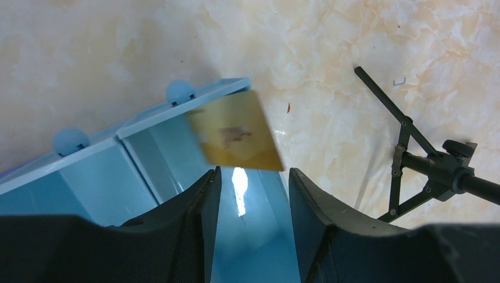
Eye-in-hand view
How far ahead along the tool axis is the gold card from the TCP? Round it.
3 cm
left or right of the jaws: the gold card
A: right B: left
B: left
